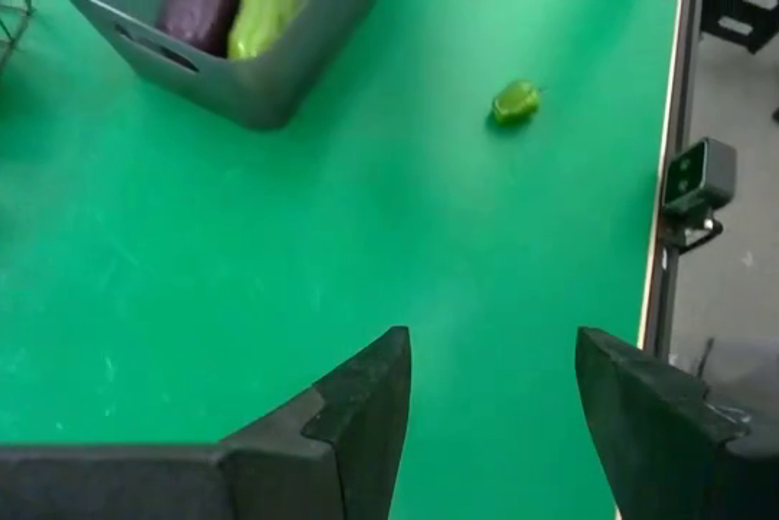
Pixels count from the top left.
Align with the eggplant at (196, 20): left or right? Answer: left
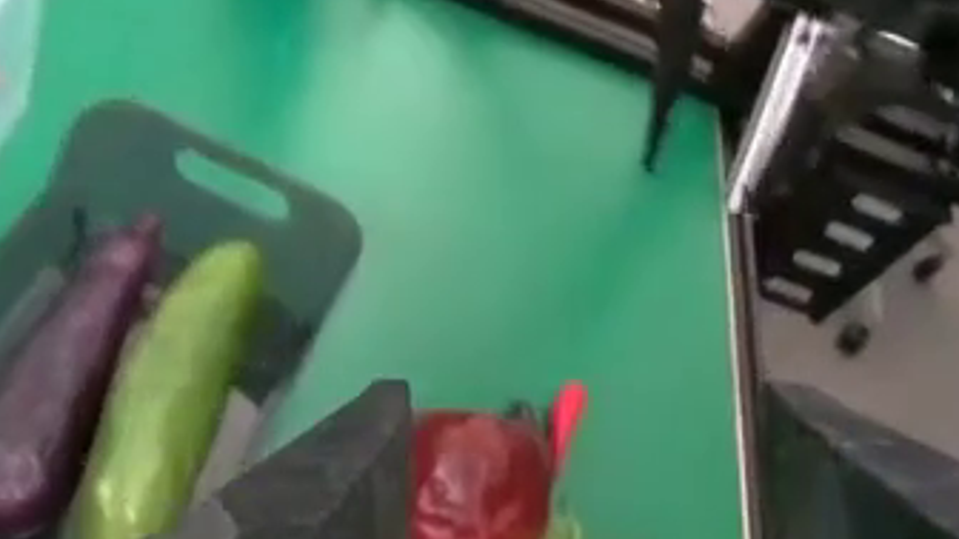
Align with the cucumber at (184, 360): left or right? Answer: left
